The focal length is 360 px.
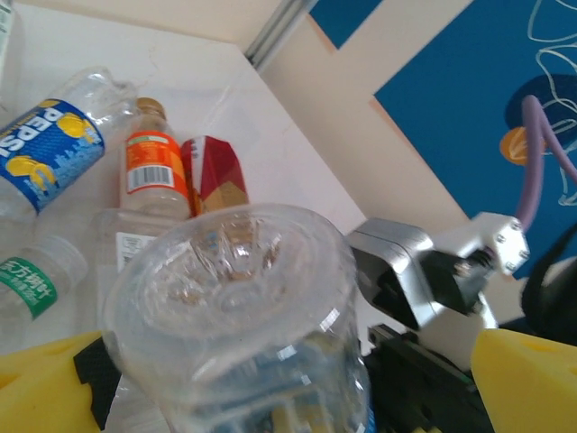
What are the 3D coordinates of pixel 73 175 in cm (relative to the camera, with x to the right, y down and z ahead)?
(-16.2, -3.0, 26.3)

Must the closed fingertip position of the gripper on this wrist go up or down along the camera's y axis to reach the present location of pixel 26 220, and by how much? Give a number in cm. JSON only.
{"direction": "up", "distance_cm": 3.2}

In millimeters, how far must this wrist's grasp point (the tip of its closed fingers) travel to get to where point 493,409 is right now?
50

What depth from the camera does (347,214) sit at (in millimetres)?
611

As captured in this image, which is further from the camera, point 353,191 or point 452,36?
point 353,191

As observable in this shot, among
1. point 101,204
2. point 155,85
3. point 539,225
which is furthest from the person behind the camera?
point 539,225

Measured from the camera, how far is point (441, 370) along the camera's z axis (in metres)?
0.15

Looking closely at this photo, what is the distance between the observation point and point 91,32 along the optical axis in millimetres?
440

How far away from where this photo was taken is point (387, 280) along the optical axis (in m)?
0.14

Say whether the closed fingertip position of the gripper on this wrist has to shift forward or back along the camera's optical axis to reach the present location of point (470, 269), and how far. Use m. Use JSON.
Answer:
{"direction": "forward", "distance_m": 0.038}

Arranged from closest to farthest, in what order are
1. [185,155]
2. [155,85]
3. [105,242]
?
[105,242] → [185,155] → [155,85]

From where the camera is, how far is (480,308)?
149 mm

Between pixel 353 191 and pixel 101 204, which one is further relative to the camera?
pixel 353 191

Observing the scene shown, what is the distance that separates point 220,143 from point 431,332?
282mm

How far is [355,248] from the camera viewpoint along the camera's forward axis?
6.05 inches

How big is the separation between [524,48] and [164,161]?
547 mm

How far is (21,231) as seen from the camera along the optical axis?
0.769 ft

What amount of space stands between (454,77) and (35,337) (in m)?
0.64

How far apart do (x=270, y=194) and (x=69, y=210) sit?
10.10 inches

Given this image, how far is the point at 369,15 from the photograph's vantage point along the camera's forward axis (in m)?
0.63

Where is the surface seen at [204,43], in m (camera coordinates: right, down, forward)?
(-0.148, -0.300, 0.613)

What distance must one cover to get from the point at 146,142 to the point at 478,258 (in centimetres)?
28.9

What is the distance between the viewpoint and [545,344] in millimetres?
79

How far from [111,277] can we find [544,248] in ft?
2.08

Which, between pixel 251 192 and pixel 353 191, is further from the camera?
pixel 353 191

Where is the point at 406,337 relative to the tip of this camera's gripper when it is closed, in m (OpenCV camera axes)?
(0.060, 0.029, 0.093)

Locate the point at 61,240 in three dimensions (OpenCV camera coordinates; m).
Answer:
(-0.153, 0.016, 0.237)
